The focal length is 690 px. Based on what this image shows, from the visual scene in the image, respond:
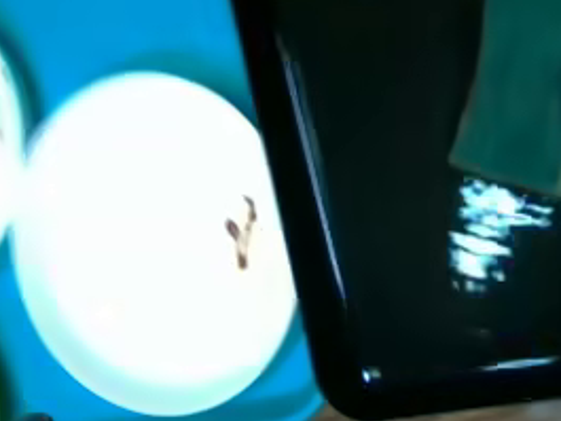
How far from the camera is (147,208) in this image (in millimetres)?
407

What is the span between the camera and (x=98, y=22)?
1.362 ft

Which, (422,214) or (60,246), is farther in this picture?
(60,246)

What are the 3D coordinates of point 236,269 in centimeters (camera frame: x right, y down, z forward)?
(-2.2, 3.2, 38.2)

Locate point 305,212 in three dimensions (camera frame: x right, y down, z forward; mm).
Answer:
(14, 1, 349)

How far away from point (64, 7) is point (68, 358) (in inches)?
8.15

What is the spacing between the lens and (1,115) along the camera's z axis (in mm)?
446

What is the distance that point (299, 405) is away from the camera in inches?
14.57

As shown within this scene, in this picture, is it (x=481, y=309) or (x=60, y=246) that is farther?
(x=60, y=246)

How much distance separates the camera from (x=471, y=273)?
0.322 metres

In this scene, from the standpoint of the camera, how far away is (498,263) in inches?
12.41

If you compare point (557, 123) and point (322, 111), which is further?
point (322, 111)

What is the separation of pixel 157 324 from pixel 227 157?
10.7 cm

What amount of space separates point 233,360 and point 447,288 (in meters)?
0.128

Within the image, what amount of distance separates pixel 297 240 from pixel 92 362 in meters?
0.161

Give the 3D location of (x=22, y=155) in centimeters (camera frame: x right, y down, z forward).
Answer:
(-15.1, -3.3, 43.9)

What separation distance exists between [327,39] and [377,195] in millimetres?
83

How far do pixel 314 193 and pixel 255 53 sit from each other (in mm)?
75

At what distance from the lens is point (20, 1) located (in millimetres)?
440

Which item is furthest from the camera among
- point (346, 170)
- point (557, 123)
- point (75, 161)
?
point (75, 161)

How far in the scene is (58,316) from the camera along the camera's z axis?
435 mm

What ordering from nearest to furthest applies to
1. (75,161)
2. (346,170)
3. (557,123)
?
(557,123) < (346,170) < (75,161)

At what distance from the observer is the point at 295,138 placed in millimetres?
351
